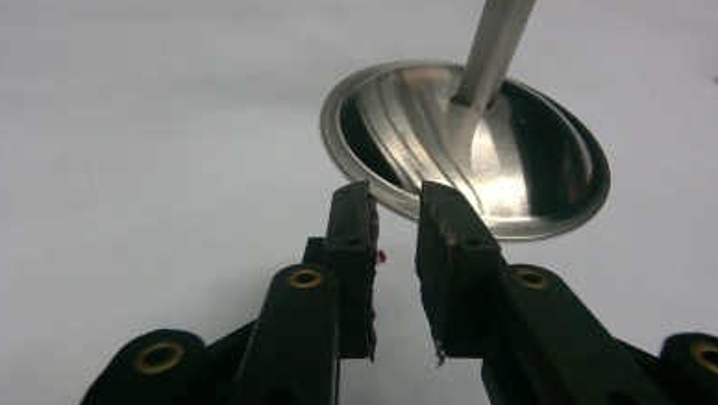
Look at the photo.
Seen from the camera, point (332, 39) lies at a depth of 27.5 centimeters.
Seen from the camera, point (626, 100) lies at a depth of 25.9 centimeters.
Seen from the camera, point (461, 185) lies at a depth of 17.9 centimeters.
Seen from the camera, point (298, 143) lies at a depth of 19.2 centimeters.
